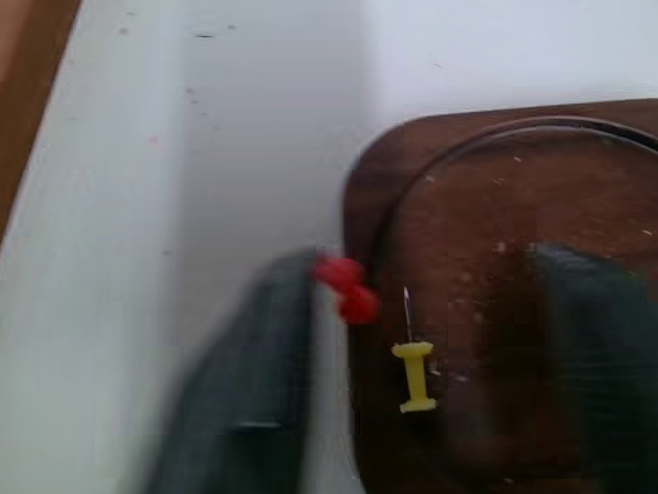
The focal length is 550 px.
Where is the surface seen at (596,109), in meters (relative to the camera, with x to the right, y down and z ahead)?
(0.065, -0.033, 0.128)

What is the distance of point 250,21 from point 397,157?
2.47 inches

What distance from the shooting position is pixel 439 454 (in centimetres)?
10.0

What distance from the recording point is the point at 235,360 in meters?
0.07

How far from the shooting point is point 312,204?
12.9 centimetres

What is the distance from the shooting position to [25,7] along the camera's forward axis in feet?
0.47

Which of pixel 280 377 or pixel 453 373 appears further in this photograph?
pixel 453 373

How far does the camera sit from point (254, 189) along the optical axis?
132 millimetres

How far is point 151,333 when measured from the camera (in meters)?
0.12

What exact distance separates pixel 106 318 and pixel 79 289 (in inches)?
0.40

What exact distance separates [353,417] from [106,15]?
0.13m

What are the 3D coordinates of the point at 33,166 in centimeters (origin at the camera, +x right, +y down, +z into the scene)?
(-7.3, -2.0, 13.7)

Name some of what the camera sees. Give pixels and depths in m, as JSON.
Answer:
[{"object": "tray", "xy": [569, 182], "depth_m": 0.119}]

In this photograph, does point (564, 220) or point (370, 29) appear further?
point (370, 29)

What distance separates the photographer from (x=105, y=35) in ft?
0.50

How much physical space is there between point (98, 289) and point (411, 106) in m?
0.09

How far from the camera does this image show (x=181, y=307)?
12.1cm

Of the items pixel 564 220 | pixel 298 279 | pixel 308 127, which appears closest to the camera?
pixel 298 279
